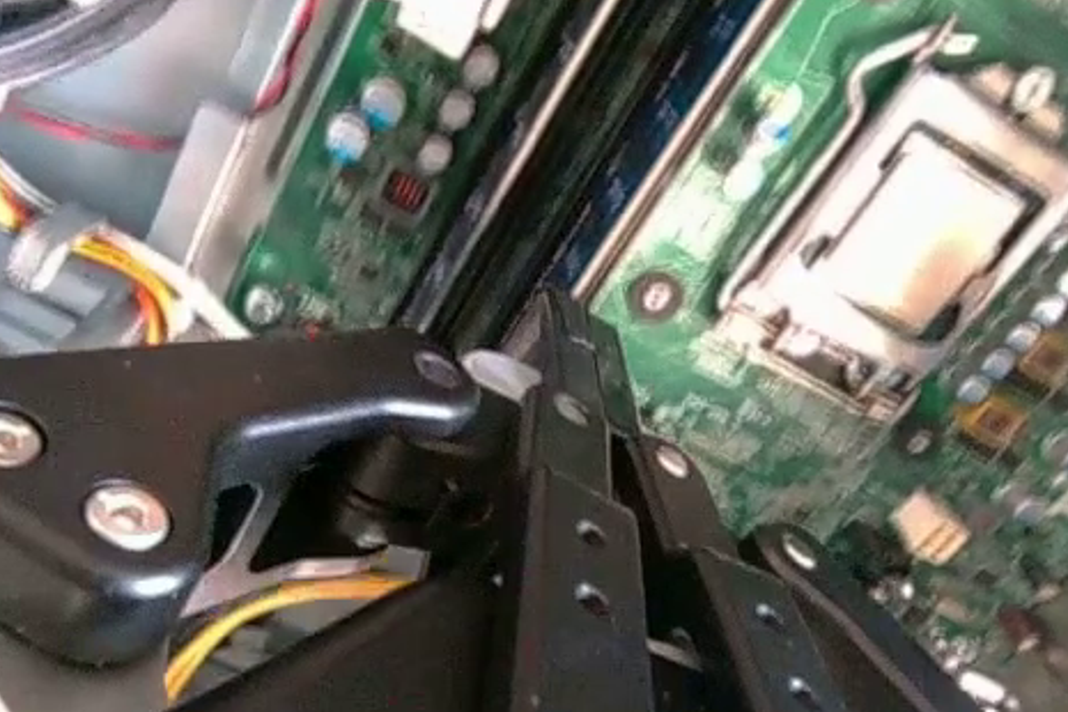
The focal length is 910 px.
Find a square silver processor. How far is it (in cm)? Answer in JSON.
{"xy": [949, 191], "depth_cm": 18.1}
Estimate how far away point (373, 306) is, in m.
0.200
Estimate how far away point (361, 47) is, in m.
0.170
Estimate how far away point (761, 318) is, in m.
0.199
